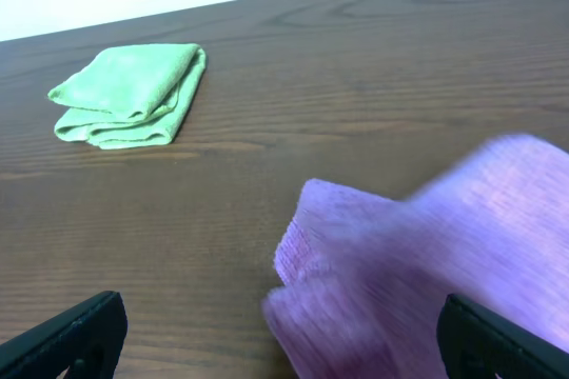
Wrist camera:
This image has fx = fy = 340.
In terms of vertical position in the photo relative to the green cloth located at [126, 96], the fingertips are further down.
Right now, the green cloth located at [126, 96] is 0.330 metres from the gripper tips.
